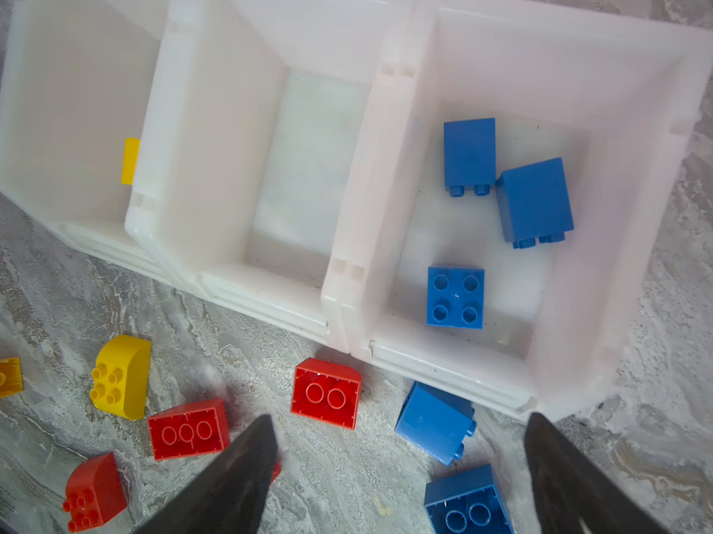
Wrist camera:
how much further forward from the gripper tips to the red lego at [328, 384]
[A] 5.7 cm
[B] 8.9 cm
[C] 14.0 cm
B
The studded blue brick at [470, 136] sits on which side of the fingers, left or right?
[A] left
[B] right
B
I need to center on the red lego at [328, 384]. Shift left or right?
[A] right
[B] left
B
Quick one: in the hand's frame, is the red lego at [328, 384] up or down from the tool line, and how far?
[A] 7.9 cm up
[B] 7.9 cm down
B
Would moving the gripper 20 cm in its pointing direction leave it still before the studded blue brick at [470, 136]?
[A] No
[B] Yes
A
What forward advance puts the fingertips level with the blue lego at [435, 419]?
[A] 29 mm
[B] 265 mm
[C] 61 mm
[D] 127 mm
C
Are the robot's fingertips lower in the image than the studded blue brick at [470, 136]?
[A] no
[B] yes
B
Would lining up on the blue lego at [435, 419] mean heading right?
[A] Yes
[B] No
A
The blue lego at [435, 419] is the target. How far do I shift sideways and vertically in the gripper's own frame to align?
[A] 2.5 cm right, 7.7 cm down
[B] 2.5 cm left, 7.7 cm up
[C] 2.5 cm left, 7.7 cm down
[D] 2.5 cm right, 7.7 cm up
A
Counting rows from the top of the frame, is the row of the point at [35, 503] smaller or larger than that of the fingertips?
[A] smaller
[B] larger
B
